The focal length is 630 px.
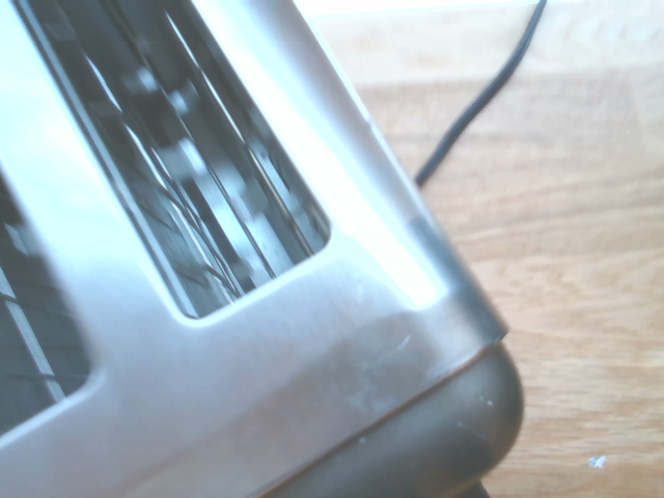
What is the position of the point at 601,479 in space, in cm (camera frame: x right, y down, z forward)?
(12.0, 10.6, 28.5)

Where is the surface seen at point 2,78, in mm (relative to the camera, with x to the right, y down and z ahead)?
(-72, -36, 139)

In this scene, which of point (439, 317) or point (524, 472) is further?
point (524, 472)

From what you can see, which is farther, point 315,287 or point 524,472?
point 524,472

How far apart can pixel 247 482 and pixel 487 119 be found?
0.813 feet

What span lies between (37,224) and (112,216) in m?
0.015

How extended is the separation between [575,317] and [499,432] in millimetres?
191

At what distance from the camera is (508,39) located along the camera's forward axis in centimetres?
33.7

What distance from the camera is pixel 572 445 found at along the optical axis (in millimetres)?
287

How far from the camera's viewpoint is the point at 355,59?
33.3 cm

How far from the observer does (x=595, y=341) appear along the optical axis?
0.299m

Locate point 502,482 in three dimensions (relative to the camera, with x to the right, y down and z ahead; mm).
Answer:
(76, 107, 283)

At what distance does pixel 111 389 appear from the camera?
0.125 m

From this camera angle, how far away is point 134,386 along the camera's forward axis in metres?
0.125

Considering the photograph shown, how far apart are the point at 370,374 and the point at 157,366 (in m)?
0.042

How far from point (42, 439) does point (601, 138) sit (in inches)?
11.38

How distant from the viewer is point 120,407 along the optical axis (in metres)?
0.124

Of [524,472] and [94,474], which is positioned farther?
[524,472]

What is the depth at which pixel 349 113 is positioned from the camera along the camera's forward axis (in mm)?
140

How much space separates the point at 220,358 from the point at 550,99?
0.845 ft

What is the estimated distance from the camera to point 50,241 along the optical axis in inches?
5.18
